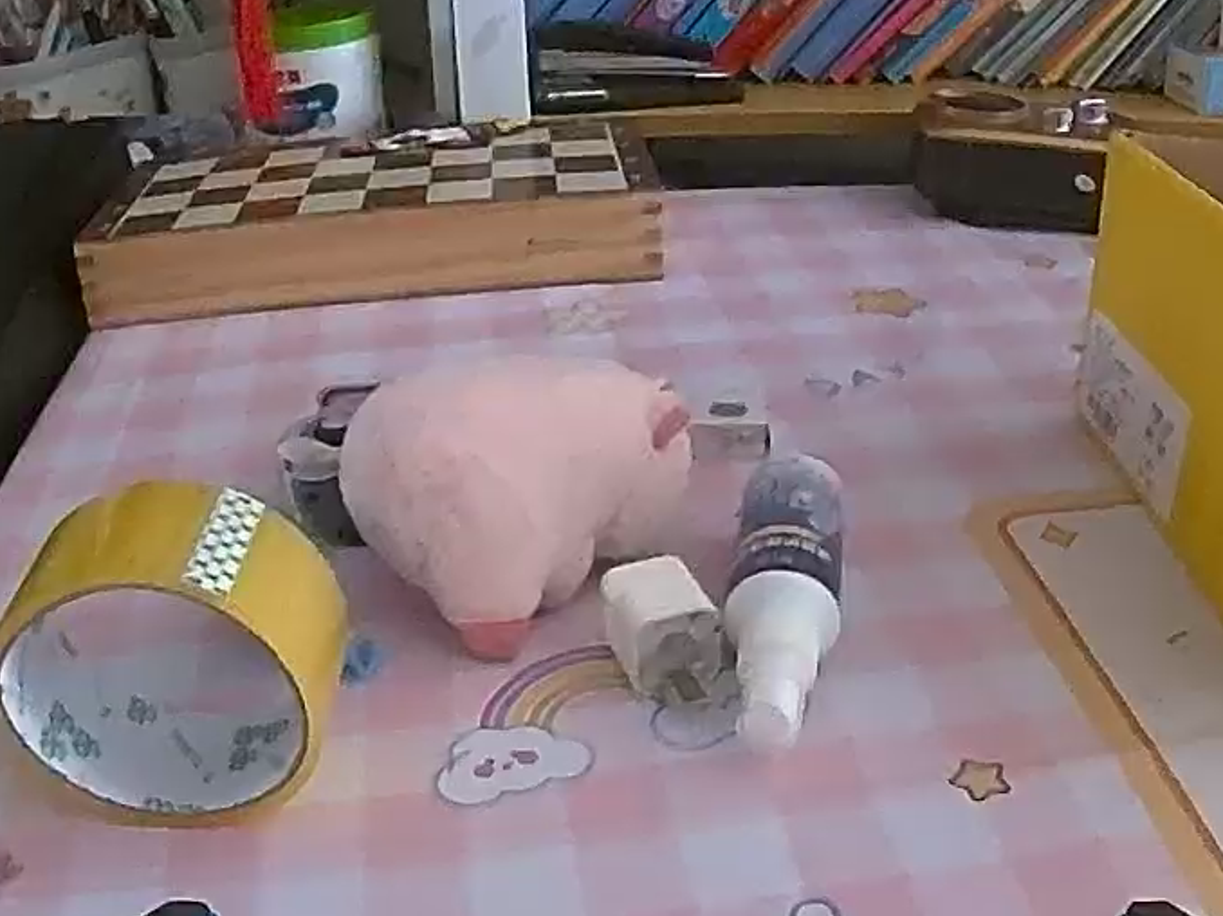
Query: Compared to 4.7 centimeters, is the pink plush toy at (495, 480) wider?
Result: Yes.
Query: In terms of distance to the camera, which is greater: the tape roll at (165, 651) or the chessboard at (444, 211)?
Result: The chessboard is further away.
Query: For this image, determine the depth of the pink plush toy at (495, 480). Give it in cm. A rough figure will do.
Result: 37 centimeters.
